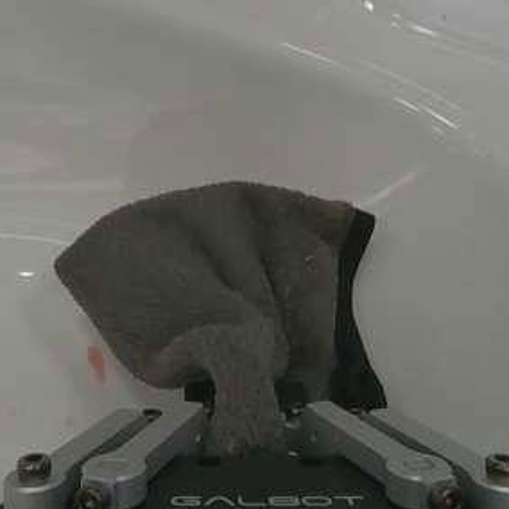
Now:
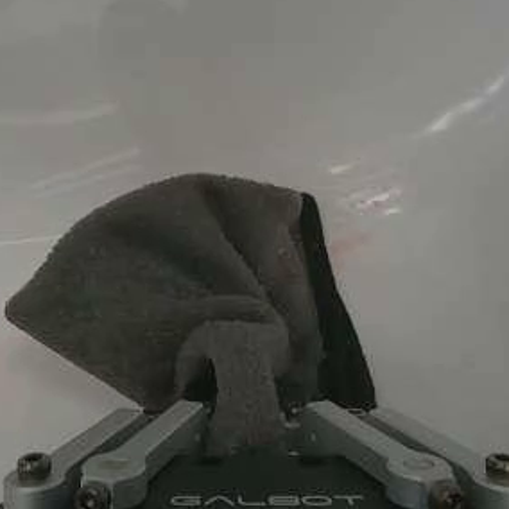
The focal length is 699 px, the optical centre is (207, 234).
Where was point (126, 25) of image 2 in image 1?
[85, 73]
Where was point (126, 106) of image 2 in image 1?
[61, 141]
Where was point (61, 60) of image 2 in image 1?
[19, 83]
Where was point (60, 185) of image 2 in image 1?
out of view
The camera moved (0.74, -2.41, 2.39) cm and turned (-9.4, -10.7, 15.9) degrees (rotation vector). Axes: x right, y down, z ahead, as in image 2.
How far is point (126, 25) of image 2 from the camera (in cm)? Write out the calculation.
In image 1: (85, 73)
Lens distortion: small
Corrected for the turn = (85, 73) rotated by (9.4, 10.7, -15.9) degrees = (156, -24)
Parallax in y = -24 − 25 = -49 px
Pixels from centre = -24 − 234 = -258 px
Depth = (focal length × move down − pixels from centre × move ahead) ÷ parallax = (699 × (-2.41) − (-258) × 2.39) ÷ (-49) = (-1684.59 − (-616.62)) ÷ (-49) = -1067.97 ÷ (-49) = 21.8 cm
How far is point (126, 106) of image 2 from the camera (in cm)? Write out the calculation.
In image 1: (61, 141)
Lens distortion: small
Corrected for the turn = (61, 141) rotated by (9.4, 10.7, -15.9) degrees = (154, 52)
Parallax in y = 52 − 106 = -54 px
Pixels from centre = 52 − 234 = -182 px
Depth = (focal length × move down − pixels from centre × move ahead) ÷ parallax = (699 × (-2.41) − (-182) × 2.39) ÷ (-54) = (-1684.59 − (-434.98)) ÷ (-54) = -1249.61 ÷ (-54) = 23.1 cm
